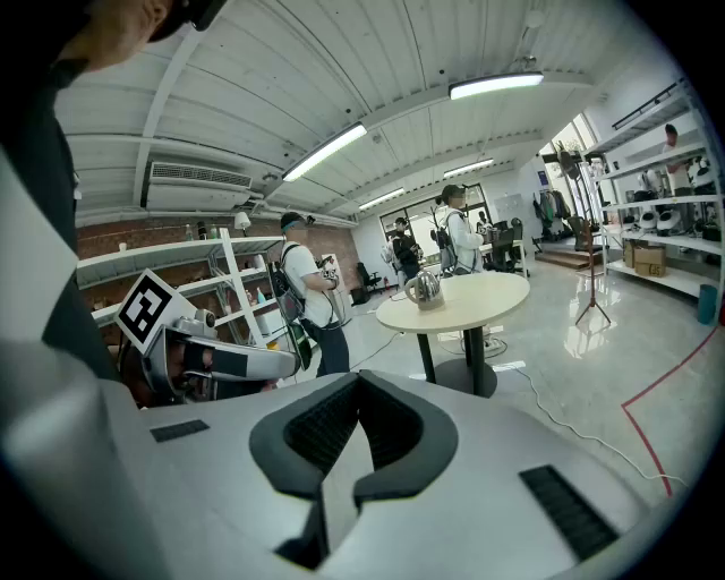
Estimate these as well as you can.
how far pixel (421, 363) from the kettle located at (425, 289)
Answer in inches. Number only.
41.0
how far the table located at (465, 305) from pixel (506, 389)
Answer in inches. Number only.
32.0
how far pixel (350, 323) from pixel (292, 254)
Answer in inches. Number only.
104.1
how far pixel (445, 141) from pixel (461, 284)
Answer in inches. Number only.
126.5
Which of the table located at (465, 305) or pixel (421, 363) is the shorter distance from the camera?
table located at (465, 305)
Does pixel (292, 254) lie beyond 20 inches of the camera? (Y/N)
Y
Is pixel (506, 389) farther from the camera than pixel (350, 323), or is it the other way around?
pixel (350, 323)
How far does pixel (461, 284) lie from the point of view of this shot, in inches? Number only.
46.2
